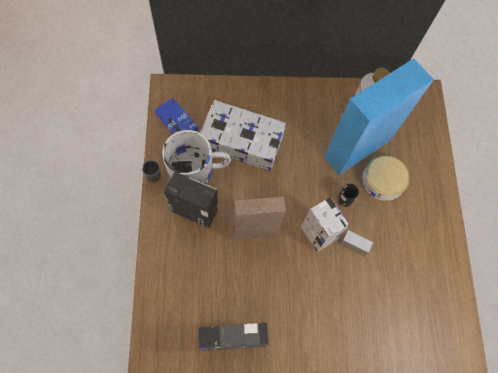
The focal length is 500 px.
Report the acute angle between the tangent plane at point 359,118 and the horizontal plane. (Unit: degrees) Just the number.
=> 90
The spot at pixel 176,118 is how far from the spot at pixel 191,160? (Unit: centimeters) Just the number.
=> 9
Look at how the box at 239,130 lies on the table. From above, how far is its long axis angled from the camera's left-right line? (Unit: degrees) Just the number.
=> 19
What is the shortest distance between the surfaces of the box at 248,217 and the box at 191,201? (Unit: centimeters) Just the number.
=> 4
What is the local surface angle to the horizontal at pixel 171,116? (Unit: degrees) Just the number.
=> 0
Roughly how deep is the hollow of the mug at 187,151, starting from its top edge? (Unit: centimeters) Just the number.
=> 8
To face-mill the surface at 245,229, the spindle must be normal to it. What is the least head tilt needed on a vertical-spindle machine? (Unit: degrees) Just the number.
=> 90
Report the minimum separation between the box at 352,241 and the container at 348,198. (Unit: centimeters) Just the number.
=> 5
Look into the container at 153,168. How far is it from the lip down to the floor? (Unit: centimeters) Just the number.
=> 3
